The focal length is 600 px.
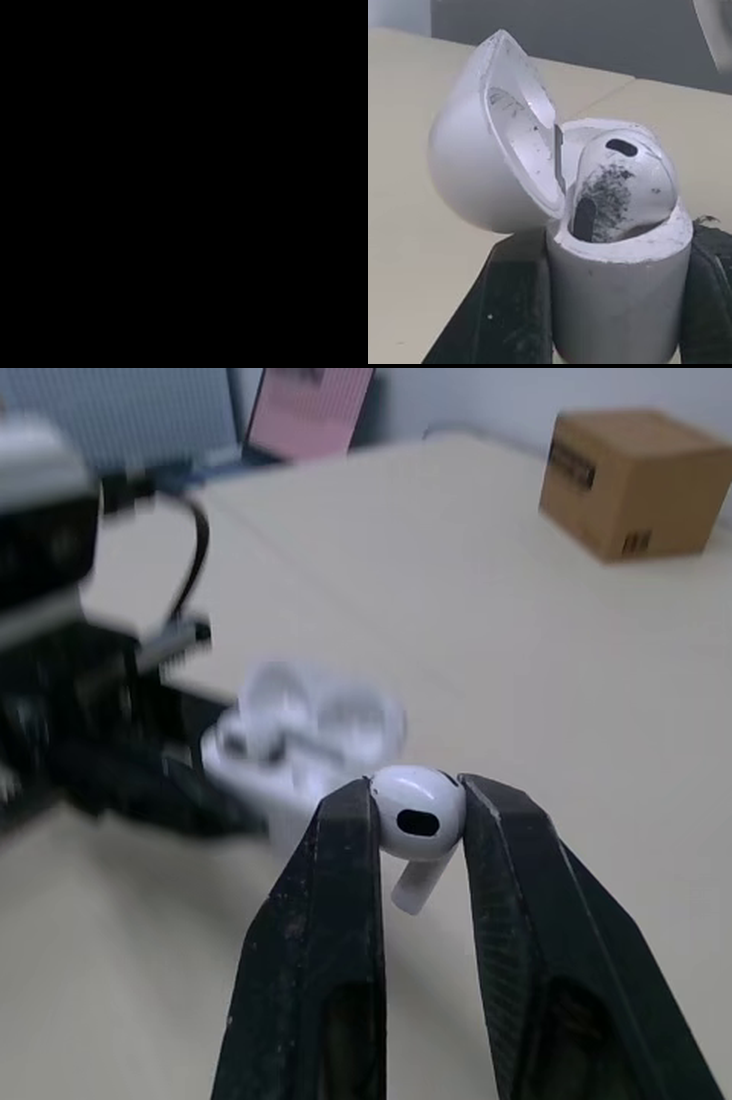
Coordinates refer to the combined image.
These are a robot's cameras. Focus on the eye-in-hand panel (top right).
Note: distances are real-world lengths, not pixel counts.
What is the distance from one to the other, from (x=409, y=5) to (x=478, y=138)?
86.2cm

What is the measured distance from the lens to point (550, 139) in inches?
3.37

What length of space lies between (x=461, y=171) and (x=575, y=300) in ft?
0.074

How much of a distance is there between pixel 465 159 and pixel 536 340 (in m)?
0.026

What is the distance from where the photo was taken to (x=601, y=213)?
0.079 m

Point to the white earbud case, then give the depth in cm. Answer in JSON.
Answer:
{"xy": [619, 286], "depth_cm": 7.5}

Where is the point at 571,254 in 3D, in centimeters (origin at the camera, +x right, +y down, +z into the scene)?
(0.3, 0.9, 7.5)

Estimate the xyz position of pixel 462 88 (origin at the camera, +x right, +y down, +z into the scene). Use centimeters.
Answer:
(-1.2, -1.3, 8.3)

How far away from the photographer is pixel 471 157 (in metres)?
0.078

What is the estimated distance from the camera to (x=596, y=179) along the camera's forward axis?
8.1 centimetres

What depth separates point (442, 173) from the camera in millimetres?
82

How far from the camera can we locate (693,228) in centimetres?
8.2

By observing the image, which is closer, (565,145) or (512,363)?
(512,363)

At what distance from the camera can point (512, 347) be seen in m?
0.064

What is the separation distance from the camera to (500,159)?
7.6 centimetres
